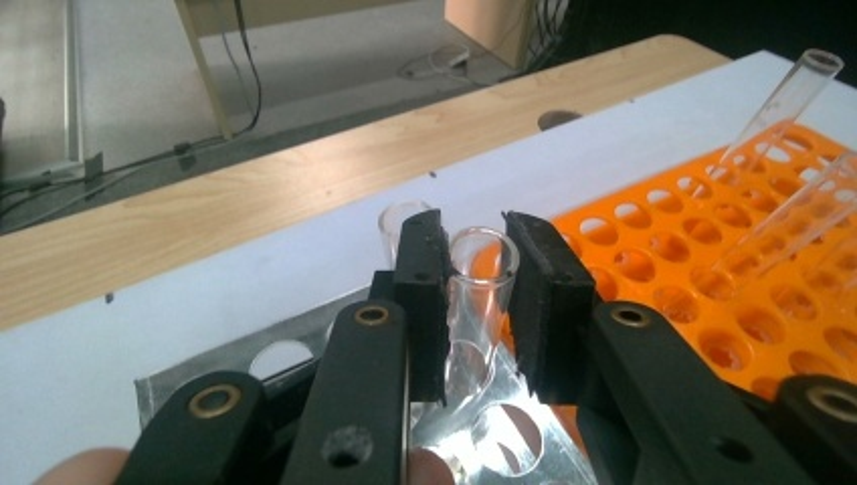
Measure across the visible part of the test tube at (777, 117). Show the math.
Actual size ~ 1.5 cm
Opposite edges: (763, 106), (788, 127)
Size in pixels = sqrt((788 - 763)**2 + (127 - 106)**2) = 33 px
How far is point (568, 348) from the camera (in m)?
0.081
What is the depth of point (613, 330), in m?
0.068
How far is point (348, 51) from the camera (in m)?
1.891
